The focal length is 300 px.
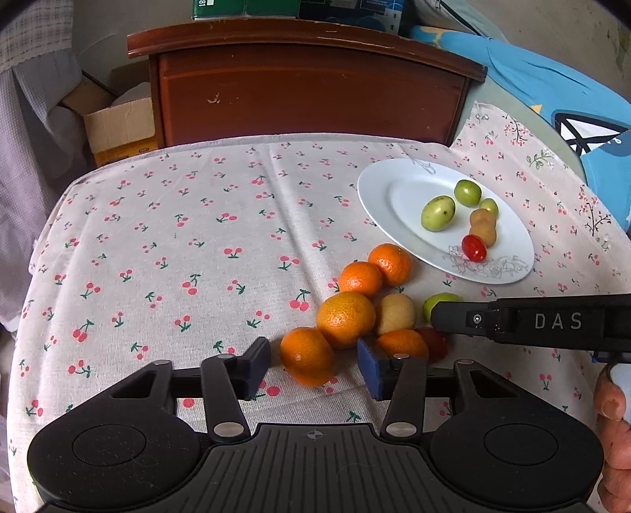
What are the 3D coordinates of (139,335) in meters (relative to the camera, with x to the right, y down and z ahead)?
(-0.110, 0.039, 0.158)

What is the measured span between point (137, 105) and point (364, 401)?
478 mm

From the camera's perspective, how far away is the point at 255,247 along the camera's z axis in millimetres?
224

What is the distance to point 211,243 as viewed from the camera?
222 mm

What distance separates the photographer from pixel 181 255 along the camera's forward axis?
0.688ft

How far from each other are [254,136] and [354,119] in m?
0.138

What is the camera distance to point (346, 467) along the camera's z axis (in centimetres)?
4.9

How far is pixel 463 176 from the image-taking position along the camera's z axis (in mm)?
334

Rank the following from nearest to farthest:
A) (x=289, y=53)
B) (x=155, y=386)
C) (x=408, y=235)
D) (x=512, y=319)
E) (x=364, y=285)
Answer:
(x=155, y=386), (x=512, y=319), (x=364, y=285), (x=408, y=235), (x=289, y=53)

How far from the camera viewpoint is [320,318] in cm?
16.4

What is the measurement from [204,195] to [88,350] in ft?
0.589

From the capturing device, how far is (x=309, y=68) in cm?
28.5

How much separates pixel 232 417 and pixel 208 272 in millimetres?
152

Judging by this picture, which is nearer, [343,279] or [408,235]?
[343,279]

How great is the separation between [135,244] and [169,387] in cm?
17.8

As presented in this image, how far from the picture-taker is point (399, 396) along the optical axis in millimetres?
75

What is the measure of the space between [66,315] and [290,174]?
0.251m

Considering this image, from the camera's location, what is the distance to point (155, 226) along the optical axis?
0.228 metres

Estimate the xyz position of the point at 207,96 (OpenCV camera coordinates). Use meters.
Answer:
(-0.122, -0.200, 0.275)

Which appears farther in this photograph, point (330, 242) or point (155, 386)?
point (330, 242)

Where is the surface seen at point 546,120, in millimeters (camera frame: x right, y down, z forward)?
(306, -202, 259)

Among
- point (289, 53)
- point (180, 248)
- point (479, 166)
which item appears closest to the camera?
point (180, 248)

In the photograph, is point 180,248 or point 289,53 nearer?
point 180,248
